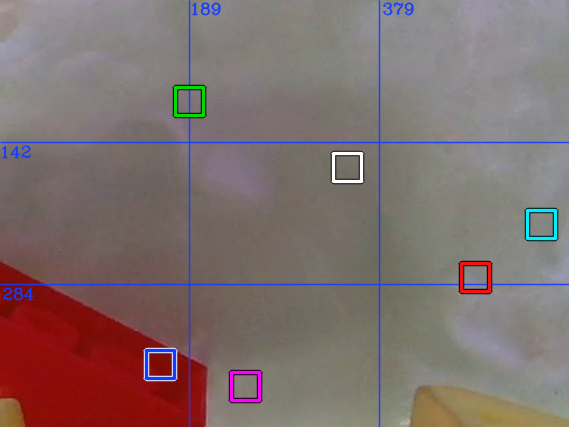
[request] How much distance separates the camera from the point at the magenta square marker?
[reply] Around 13.1 cm.
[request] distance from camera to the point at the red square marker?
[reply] That's 13.5 cm.
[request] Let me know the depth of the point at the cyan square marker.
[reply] Roughly 13.6 cm.
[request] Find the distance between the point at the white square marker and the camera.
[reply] It's 13.1 cm away.
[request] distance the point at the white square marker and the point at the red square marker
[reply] ~3.5 cm
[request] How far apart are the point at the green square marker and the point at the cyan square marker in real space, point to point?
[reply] Looks like 7.7 cm.
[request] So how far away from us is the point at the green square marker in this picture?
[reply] Depth: 12.7 cm.
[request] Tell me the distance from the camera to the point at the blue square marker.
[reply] 12.0 cm from the camera.
